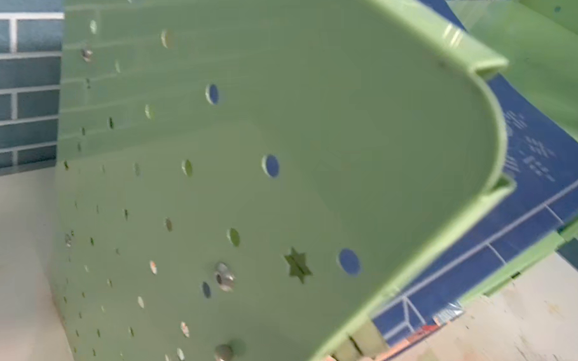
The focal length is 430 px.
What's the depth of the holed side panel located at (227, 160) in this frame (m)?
0.131 m.
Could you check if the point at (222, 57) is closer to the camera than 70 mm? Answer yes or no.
No.
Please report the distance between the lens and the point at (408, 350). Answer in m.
0.536 m.
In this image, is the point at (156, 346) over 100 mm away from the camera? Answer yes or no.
Yes.
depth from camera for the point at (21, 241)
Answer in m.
0.385 m.
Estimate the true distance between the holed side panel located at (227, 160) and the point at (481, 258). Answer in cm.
8.8 cm.
